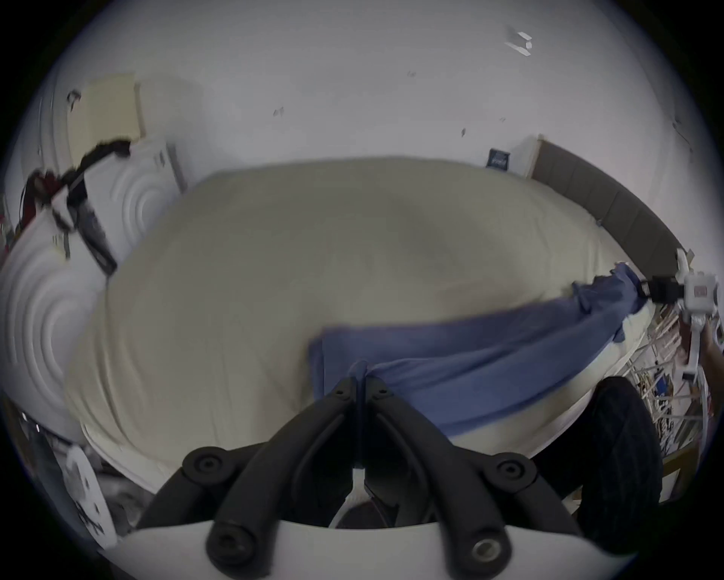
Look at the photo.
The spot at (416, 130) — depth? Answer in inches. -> That's 35.1 inches.
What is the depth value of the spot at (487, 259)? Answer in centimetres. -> It's 37.6 centimetres away.
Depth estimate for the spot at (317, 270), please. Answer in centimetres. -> 33.8 centimetres, roughly.
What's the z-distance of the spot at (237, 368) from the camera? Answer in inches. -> Somewhere near 8.8 inches.
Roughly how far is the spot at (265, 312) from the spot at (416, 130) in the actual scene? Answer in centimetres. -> Somewhere around 113.9 centimetres.
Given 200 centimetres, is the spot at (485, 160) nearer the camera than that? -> Yes.
